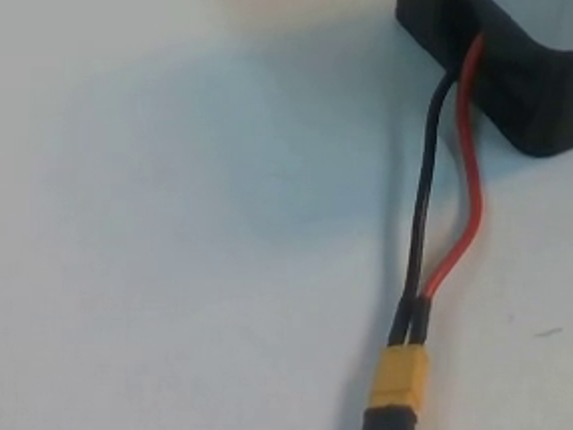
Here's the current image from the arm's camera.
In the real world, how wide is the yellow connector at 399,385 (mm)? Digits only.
11
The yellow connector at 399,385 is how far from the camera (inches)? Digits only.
9.8
